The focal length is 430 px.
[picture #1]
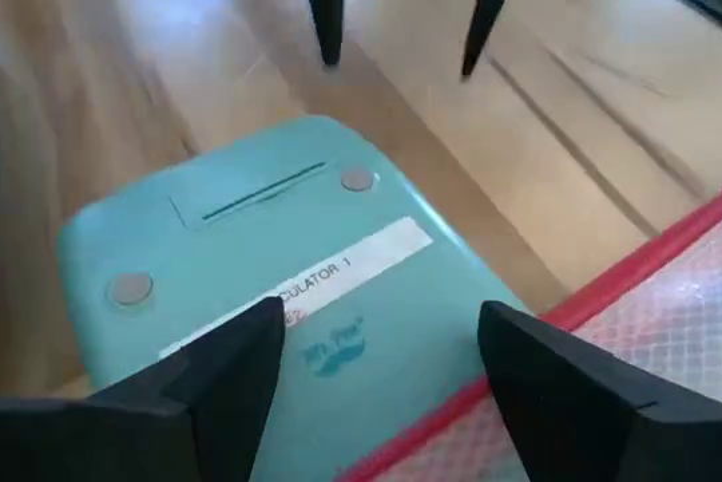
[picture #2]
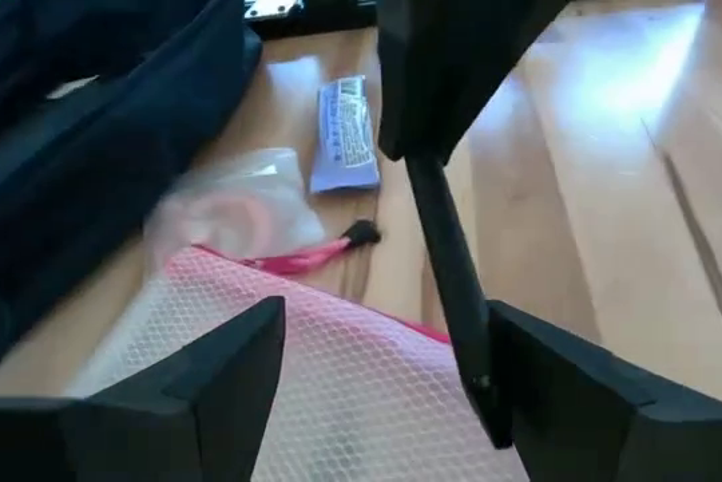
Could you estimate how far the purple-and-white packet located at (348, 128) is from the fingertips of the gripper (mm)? Approximately 205 millimeters.
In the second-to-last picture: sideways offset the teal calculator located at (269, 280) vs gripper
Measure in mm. 32 millimeters to the left, more or less.
